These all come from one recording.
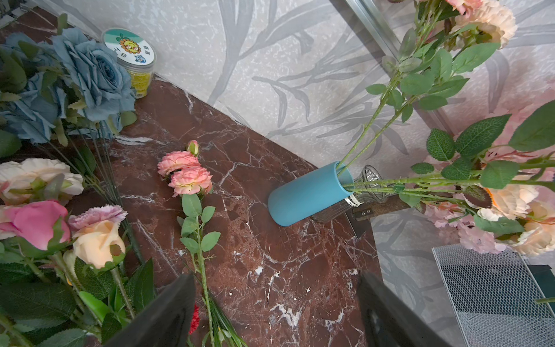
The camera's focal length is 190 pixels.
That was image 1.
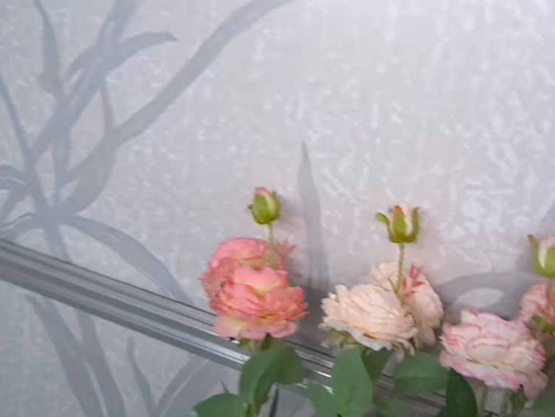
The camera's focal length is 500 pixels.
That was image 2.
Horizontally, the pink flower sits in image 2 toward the right.
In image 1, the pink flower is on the left.
